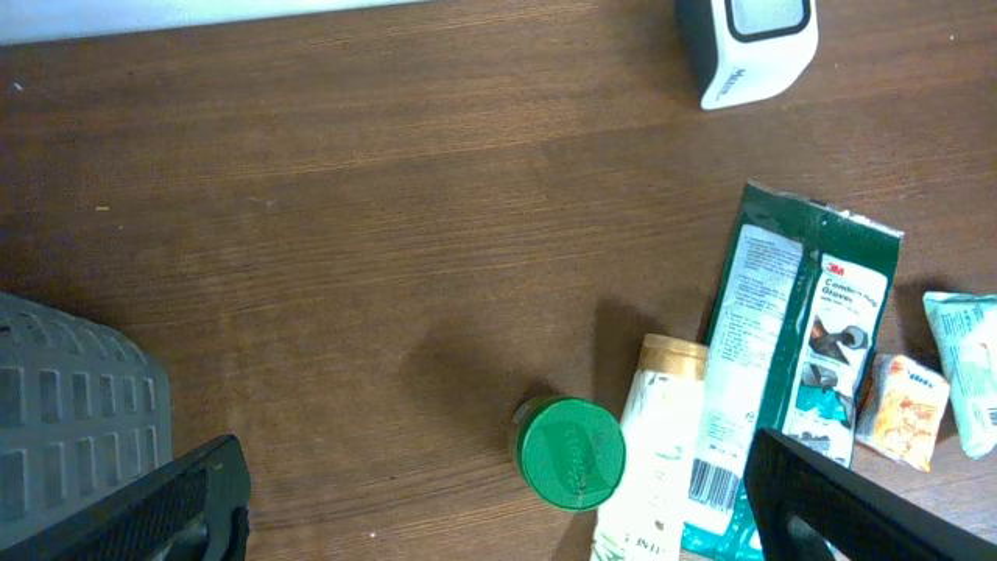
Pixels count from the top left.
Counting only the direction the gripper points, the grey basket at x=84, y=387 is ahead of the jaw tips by 13.7 centimetres.
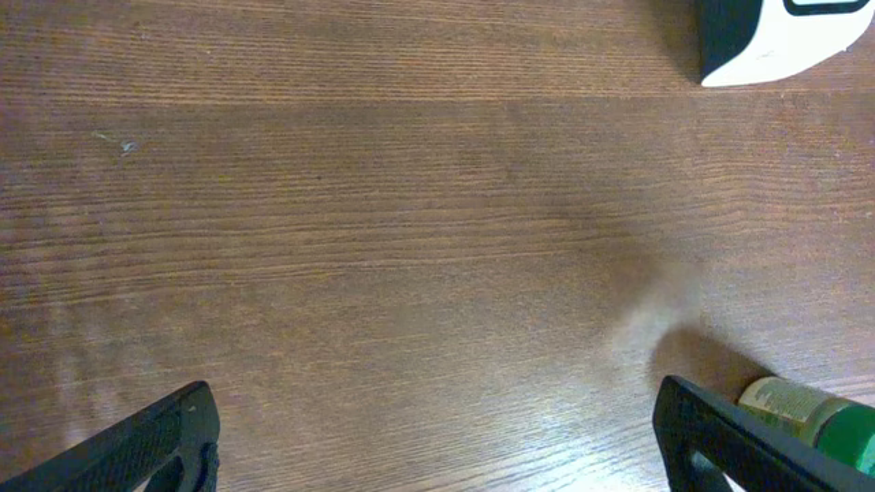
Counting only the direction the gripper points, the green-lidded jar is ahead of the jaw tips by 13.4 centimetres.
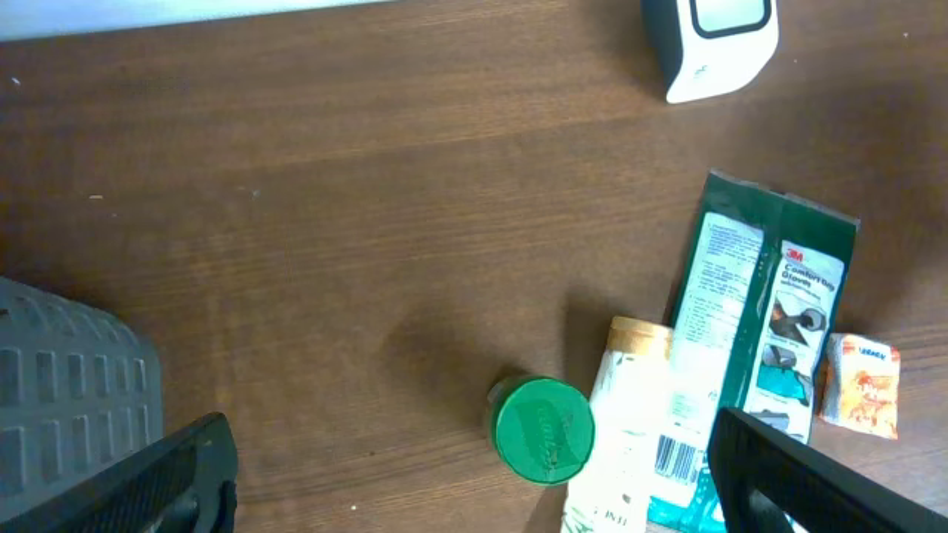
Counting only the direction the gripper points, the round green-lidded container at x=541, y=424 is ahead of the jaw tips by 16.2 centimetres.
